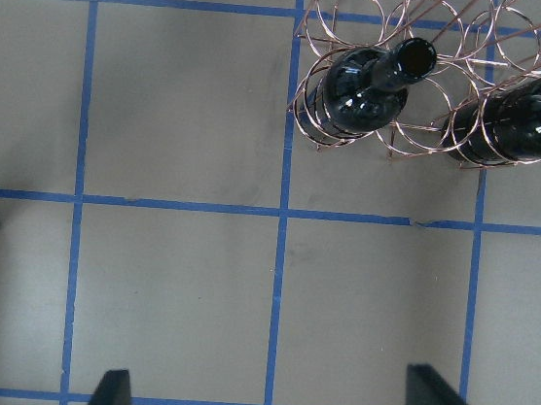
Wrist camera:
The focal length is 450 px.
Question: how far forward along the approach axis is the bottle at (360, 94) relative to the finger tips
A rough figure will do.
Answer: 0.21 m more.

Question: Tell me the sideways distance I'd have to cover to line up with the bottle at (360, 94). A rough figure will do.
Answer: Roughly 0.09 m right.

Question: you need to point at the bottle at (360, 94) - up or down in your camera picture?
Answer: Up, in the image.

